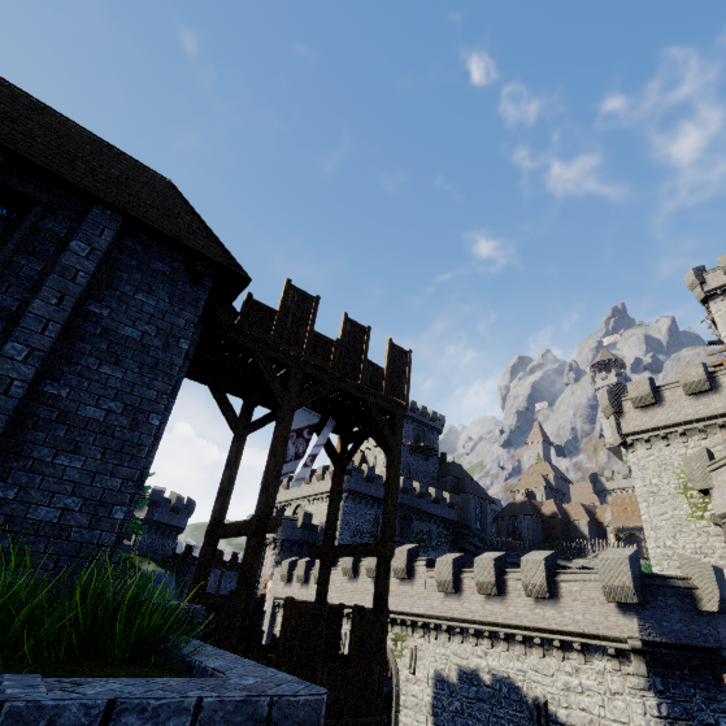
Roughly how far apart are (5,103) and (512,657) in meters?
27.5

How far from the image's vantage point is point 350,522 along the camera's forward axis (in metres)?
47.6

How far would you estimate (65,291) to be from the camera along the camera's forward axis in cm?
642

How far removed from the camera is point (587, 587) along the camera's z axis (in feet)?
61.7

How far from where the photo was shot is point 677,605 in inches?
670

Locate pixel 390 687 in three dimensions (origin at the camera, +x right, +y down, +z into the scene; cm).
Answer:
(191, 2270, 2821)

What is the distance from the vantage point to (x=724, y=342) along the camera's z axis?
34.8 meters

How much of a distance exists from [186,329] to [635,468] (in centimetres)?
2913

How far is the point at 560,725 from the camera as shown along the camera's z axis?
17.8m

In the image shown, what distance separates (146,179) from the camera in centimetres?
954

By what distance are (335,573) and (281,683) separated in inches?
1347

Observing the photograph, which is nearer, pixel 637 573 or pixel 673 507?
pixel 637 573

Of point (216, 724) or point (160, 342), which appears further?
point (160, 342)

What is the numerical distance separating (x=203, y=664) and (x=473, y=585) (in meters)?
24.1

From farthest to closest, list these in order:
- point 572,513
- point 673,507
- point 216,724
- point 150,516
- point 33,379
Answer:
1. point 572,513
2. point 150,516
3. point 673,507
4. point 33,379
5. point 216,724

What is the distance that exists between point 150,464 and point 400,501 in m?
48.2

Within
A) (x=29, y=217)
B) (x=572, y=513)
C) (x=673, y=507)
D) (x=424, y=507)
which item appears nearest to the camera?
(x=29, y=217)

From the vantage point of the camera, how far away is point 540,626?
19.6 m

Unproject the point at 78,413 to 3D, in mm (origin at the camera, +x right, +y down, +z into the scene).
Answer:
(-4266, 779, 6325)

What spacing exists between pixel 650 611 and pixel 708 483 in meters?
8.65

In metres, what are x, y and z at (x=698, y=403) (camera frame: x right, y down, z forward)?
(20.50, 2.52, 24.85)

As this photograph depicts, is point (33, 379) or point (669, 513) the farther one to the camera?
point (669, 513)

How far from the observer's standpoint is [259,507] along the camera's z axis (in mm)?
9481
